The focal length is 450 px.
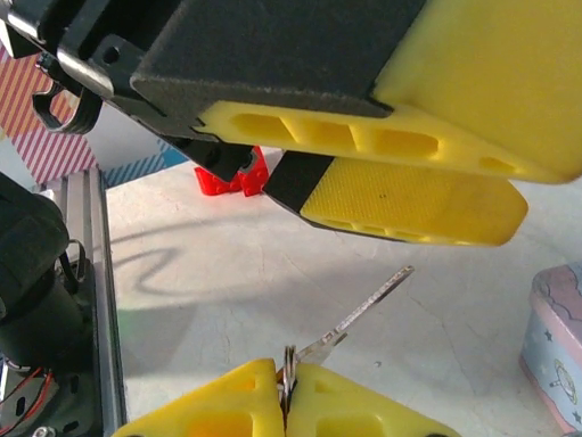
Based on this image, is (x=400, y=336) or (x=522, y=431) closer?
(x=522, y=431)

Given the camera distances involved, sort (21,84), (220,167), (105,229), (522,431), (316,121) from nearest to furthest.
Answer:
(316,121), (220,167), (522,431), (105,229), (21,84)

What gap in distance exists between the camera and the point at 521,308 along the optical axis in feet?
1.069

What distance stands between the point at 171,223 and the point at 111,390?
199 mm

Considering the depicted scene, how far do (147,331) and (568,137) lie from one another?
35.8 cm

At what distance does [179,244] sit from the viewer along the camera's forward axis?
452 mm

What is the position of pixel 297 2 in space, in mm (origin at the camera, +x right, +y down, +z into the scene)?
(1, -28, 58)

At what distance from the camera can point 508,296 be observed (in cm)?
33.7

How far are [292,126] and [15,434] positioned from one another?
34.3 centimetres

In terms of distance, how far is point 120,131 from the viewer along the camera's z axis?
609 mm

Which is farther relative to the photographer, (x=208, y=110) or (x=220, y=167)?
(x=220, y=167)

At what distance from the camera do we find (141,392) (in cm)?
32.2

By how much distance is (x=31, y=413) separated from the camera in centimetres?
30.9

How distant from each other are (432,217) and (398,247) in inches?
10.64

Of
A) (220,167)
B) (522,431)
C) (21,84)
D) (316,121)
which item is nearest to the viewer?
(316,121)

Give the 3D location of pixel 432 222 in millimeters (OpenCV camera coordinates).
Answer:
(41, 1, 132)

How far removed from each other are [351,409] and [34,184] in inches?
25.57

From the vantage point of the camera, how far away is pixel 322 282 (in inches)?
14.85

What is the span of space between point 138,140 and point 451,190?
1.863ft

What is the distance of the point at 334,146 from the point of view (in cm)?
7.3

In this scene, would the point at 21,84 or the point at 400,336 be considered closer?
the point at 400,336

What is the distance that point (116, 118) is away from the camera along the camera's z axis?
1.958ft

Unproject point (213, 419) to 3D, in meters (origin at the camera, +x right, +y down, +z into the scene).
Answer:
(-0.012, 0.032, 0.071)
